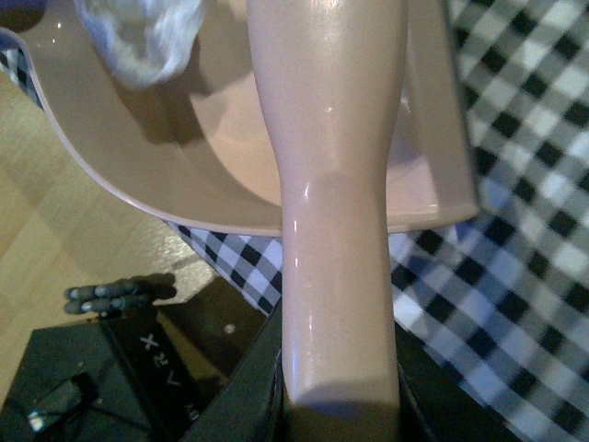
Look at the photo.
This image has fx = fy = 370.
* **the pink brush handle at (336, 231) depth value:** 76 mm
* **the spot at (519, 14) depth (from camera):** 155 mm
* **sensor-to-spot at (561, 185) distance:** 149 mm
* **the spot at (254, 282) range from camera:** 188 mm
* **the spot at (383, 380) observed depth:** 69 mm
* **camera-to-spot at (190, 243) distance:** 205 mm
* **the spot at (271, 64) depth:** 89 mm
